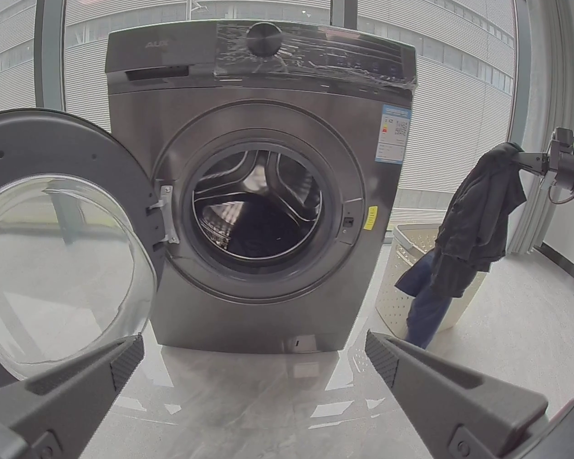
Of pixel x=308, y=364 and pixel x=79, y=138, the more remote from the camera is pixel x=308, y=364.
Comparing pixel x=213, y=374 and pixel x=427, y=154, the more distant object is pixel x=427, y=154.
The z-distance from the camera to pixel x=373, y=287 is 1047 millimetres.
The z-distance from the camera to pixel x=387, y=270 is 853 millimetres.
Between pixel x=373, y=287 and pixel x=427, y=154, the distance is 882 millimetres.
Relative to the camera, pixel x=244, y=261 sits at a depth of 589 millimetres.
